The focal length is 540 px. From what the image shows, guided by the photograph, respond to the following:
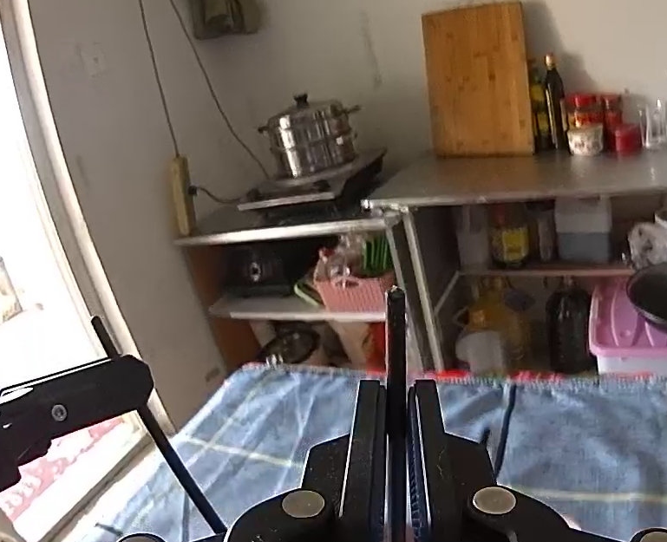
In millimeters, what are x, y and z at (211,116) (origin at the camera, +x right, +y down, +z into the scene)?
(-412, -506, 1691)

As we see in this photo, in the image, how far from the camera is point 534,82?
4.442ft

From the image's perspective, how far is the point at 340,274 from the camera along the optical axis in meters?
1.428

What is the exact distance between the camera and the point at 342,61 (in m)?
1.636

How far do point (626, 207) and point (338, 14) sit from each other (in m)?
1.070

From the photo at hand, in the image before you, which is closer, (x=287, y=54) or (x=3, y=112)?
(x=3, y=112)

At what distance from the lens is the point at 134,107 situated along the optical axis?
56.86 inches

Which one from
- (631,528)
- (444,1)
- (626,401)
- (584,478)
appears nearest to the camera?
(631,528)

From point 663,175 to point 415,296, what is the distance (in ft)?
2.219

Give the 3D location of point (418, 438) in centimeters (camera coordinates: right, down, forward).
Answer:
(1.6, 3.2, 9.7)

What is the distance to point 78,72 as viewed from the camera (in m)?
1.280

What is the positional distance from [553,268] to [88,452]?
5.539 feet

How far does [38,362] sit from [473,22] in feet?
9.232

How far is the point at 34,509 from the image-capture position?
4.642ft

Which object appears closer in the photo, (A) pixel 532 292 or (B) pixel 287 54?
(A) pixel 532 292

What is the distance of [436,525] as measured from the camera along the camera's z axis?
7.4 cm

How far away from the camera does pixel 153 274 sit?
1.538 metres

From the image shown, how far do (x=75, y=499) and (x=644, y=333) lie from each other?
171.4 cm

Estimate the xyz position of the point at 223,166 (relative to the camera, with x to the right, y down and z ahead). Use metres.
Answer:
(-0.374, -0.350, 1.753)

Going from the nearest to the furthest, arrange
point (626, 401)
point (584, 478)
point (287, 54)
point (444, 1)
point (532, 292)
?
point (584, 478), point (626, 401), point (444, 1), point (532, 292), point (287, 54)

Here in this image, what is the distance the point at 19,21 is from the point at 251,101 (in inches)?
35.79

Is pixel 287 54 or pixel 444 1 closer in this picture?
pixel 444 1

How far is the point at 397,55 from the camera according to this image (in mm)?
1547
